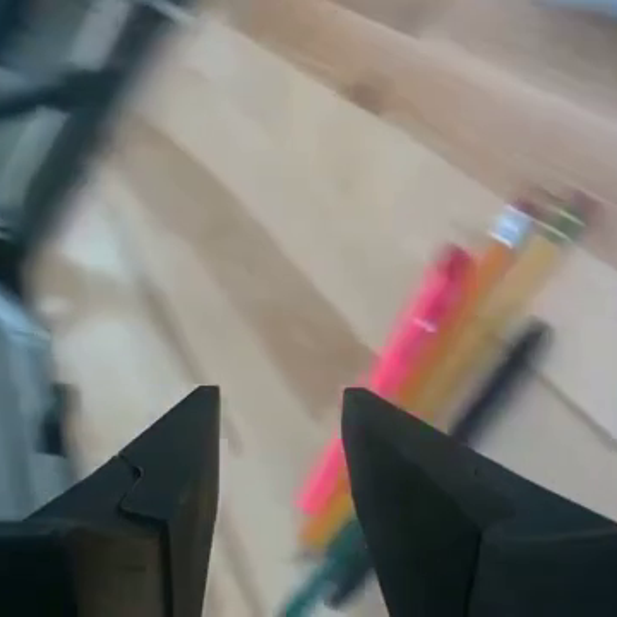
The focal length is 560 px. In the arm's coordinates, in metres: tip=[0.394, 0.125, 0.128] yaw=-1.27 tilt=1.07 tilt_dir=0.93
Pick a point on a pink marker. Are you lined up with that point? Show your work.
Pink marker: at (439, 292)
Where the gripper would land if it went straight down: (545, 477)
Gap right in the image ≈ -0.022 m
Gap up in the image ≈ 0.078 m
Image right, in the arm's axes = (cos(yaw), sin(yaw)) = (cos(-1.27), sin(-1.27)) = (0.296, -0.955)
Image up, in the arm's axes = (-sin(yaw), cos(yaw)) = (0.955, 0.296)
Move = gap right × image right + gap up × image up = -0.022 × (0.296, -0.955) + 0.078 × (0.955, 0.296) = (0.068, 0.044) m
Goal = tip + move = (0.394, 0.125) + (0.068, 0.044) = (0.462, 0.169) m
Distance to move = √(0.068² + 0.044²) = 0.081 m
Lined up (within 0.02 m)? 0.081 ≥ 0.02, so no
